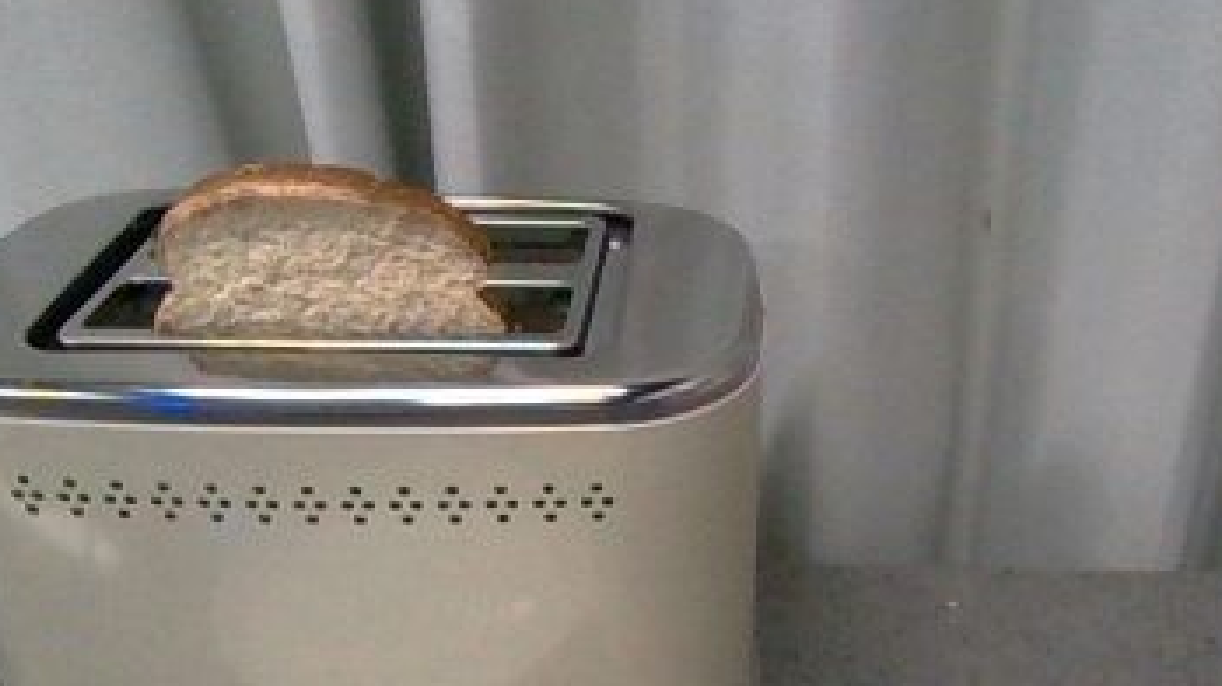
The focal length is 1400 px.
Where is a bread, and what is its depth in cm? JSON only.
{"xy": [271, 246], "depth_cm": 39.5}
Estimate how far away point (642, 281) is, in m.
0.45
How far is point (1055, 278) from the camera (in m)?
0.61
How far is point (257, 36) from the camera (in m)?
0.55
